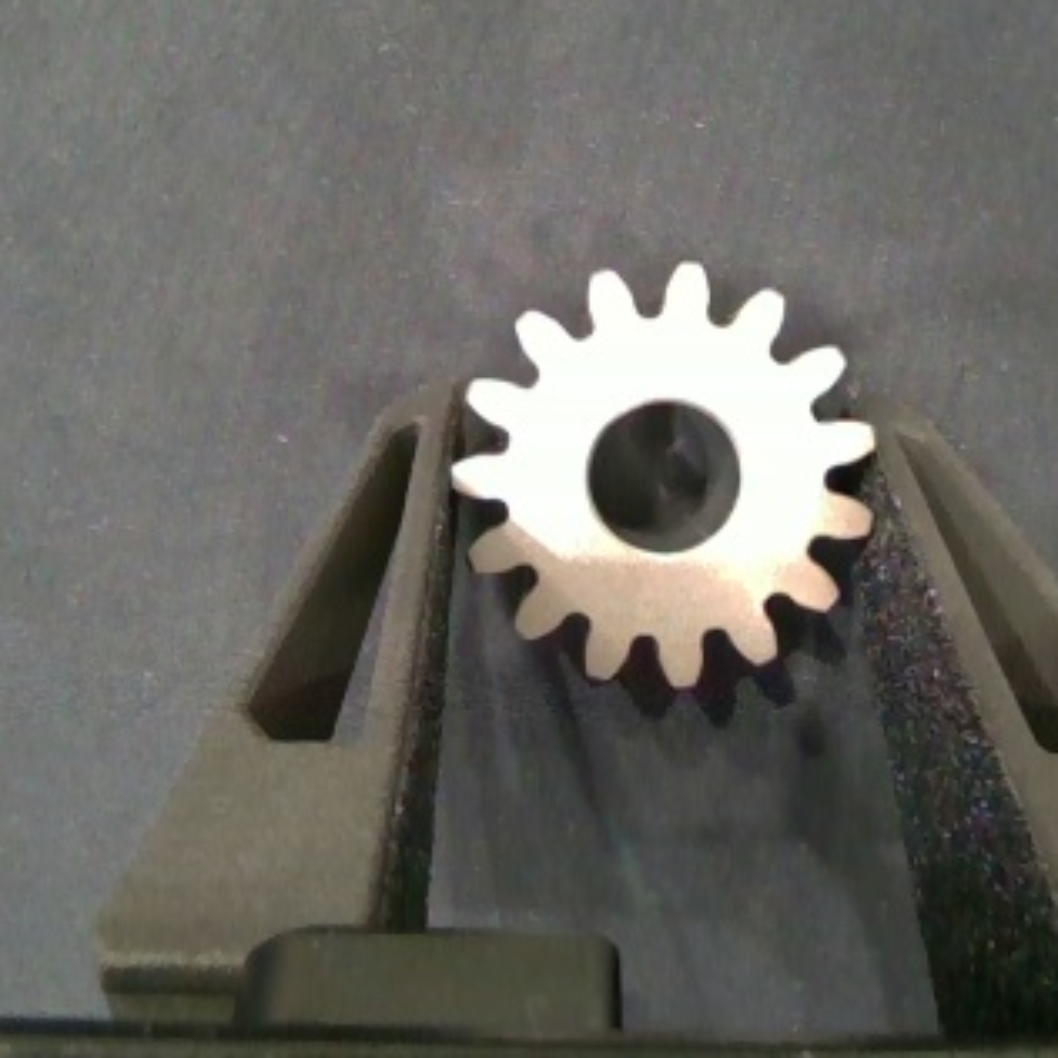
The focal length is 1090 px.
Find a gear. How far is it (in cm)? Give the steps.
Pixel: (677, 359)
Opposite edges: (453, 467), (824, 482)
Size in pixels = sqrt((824 - 453)^2 + (482 - 467)^2) = 371 px
Real size: about 3.8 cm
Depth = focal length * real size / size in pixels = 1090 * 3.8 / 371 = 11.2 cm
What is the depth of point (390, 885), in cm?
6.9
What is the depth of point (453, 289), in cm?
13.2
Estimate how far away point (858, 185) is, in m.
0.132
